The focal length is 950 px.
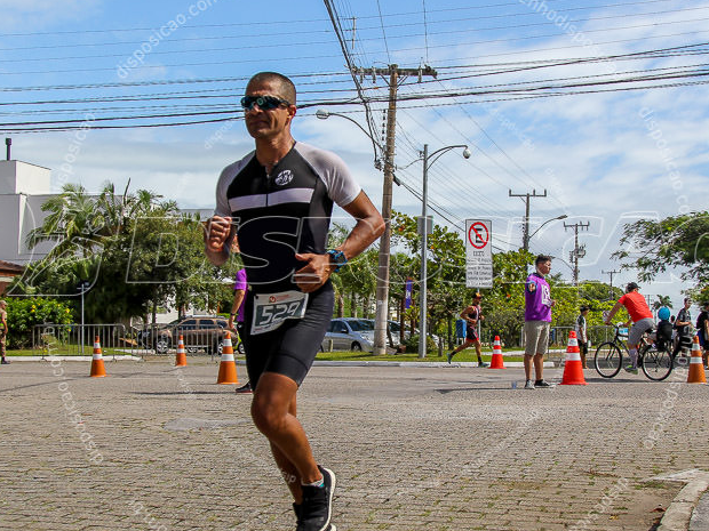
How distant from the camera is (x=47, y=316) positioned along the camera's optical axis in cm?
3070

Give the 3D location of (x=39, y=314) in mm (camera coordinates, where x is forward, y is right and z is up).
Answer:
(30544, -10048, -1573)

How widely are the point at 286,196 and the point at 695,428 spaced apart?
20.3ft

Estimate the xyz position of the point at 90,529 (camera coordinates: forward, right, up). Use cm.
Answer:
(476, -132, -132)

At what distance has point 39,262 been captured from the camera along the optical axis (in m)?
43.0

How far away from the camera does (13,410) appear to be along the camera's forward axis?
10384 mm

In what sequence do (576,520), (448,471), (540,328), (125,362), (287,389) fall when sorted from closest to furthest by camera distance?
(287,389) < (576,520) < (448,471) < (540,328) < (125,362)

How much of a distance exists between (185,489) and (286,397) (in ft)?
6.87

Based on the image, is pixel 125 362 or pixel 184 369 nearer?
pixel 184 369

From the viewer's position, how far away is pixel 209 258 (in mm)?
4254

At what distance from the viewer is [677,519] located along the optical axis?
15.6ft

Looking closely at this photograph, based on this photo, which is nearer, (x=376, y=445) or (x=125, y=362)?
(x=376, y=445)

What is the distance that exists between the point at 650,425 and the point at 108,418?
17.5 ft

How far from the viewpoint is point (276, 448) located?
422cm

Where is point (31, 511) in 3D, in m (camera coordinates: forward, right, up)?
(5.19, -1.76, -1.34)

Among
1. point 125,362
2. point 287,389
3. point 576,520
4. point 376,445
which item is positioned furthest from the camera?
point 125,362

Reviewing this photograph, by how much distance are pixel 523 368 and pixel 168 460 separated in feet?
53.6

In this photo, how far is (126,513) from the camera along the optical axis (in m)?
5.13

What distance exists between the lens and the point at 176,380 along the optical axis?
15672 millimetres

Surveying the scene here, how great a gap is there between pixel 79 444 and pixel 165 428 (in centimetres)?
113

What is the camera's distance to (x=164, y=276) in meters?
41.7

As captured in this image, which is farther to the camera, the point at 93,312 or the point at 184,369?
the point at 93,312

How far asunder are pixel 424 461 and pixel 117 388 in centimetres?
784
